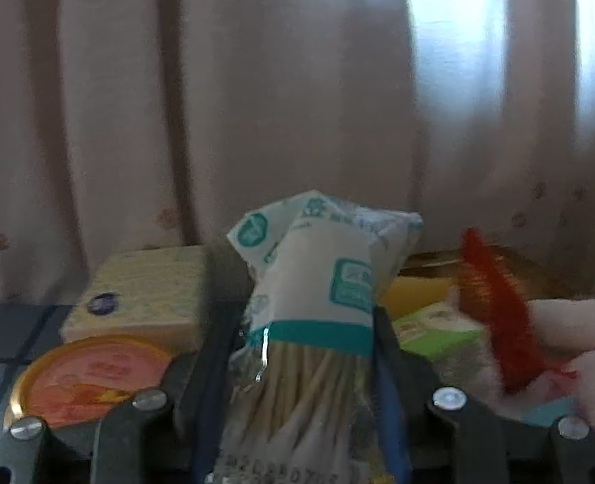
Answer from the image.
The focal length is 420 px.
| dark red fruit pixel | not visible |
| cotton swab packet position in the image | (304, 349) |
